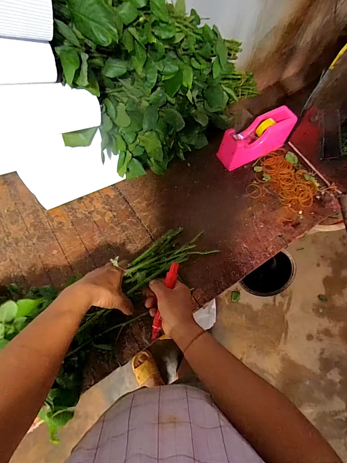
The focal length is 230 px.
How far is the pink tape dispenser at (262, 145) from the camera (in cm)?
61.4
